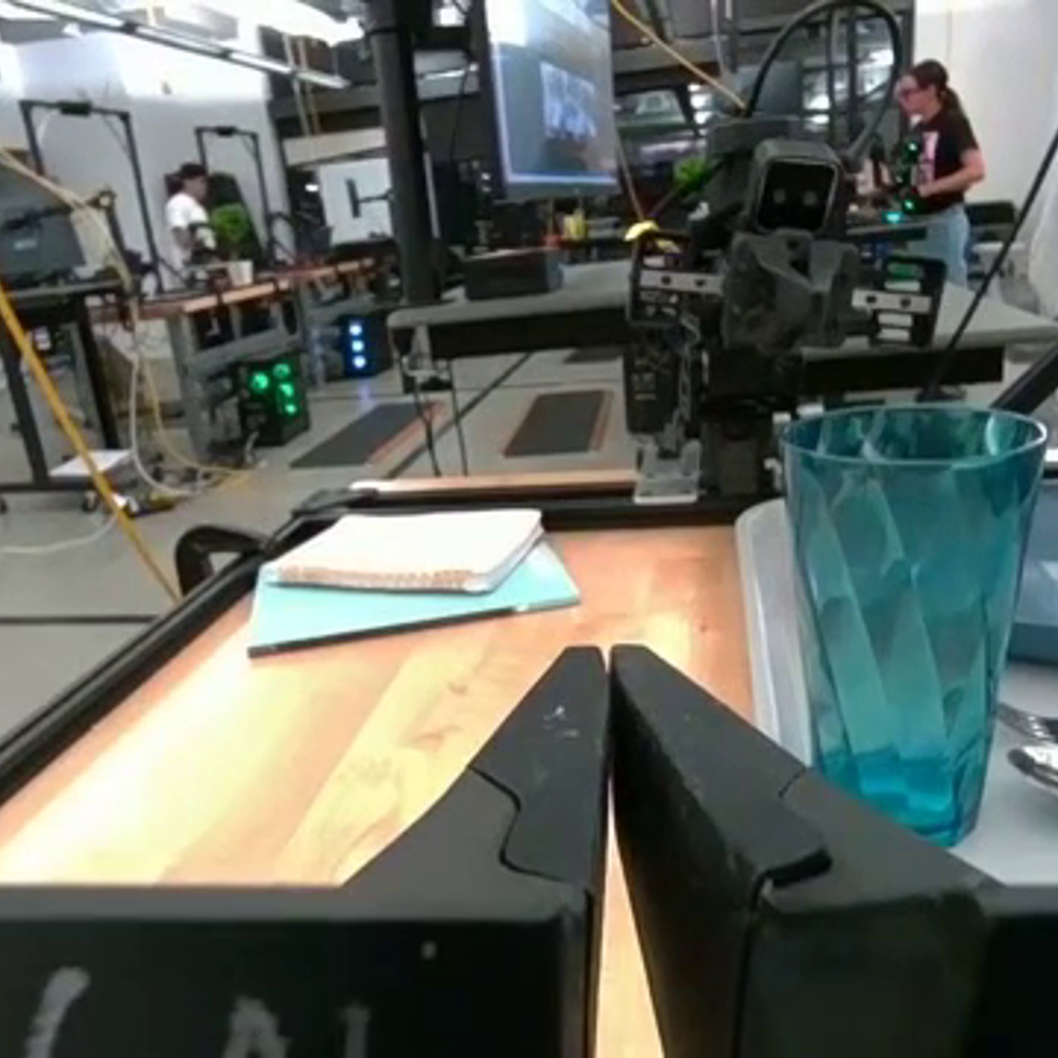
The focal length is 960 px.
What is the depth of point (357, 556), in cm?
70.4
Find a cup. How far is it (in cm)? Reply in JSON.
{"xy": [912, 474], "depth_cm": 31.4}
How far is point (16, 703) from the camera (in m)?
2.525
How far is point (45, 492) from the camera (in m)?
4.708
